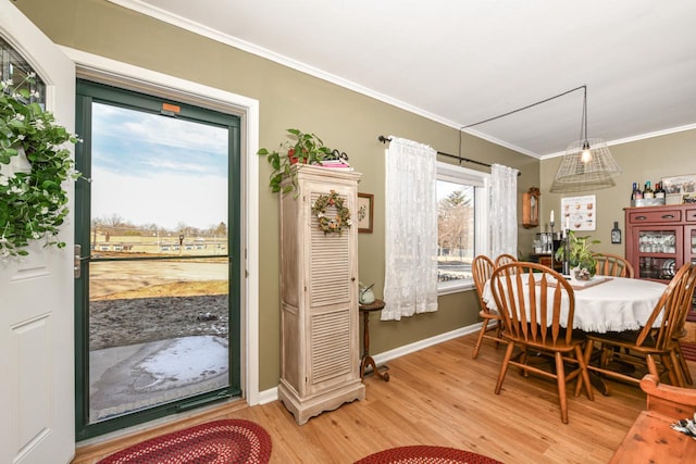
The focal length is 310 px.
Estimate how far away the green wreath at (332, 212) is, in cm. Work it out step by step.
Endpoints: (324, 193), (341, 234)
Physical span ≈ 30.8 cm
Span in the image = √((341 - 324)² + (234 - 193)²) = 44 px
Distance from the camera = focal length × physical span / span in the image = 310 × 30.8 / 44 = 217.0 cm
